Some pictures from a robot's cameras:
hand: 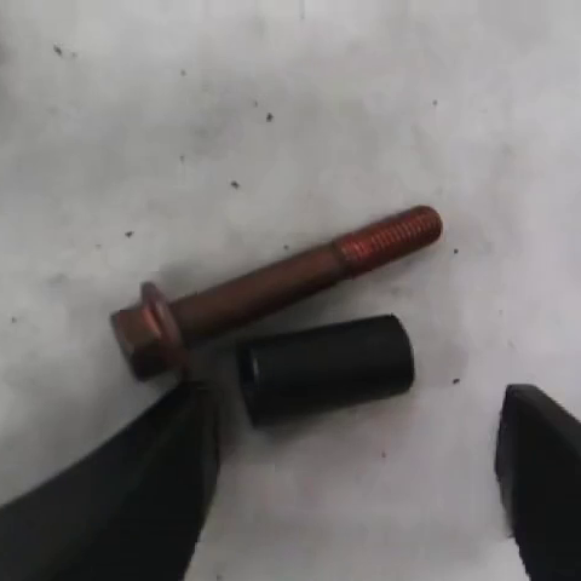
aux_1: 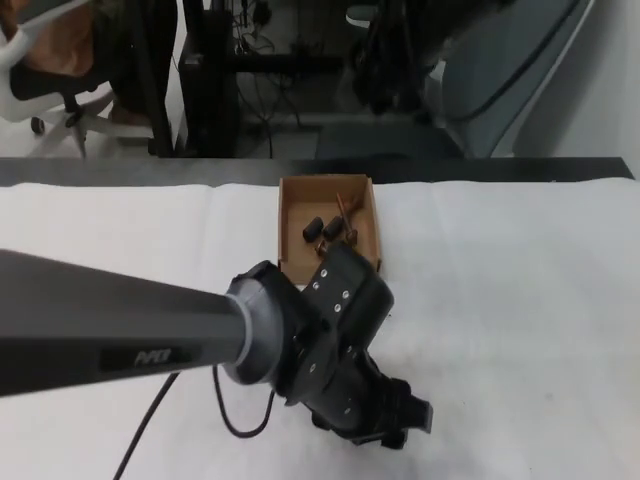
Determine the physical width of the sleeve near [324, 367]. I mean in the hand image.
~1.7 centimeters.
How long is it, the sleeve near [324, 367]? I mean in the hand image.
~3.7 centimeters.
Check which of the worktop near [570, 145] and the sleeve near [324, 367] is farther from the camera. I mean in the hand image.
The worktop.
